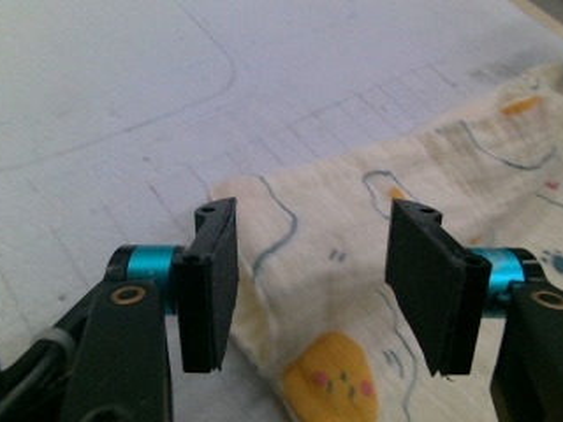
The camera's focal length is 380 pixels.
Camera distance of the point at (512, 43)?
33.5 cm
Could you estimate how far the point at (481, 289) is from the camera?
6.9 cm
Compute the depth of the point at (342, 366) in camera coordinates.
13.3 cm
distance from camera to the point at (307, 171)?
17.6 cm
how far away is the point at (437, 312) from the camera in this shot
7.6 cm
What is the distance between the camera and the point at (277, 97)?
20.8 cm
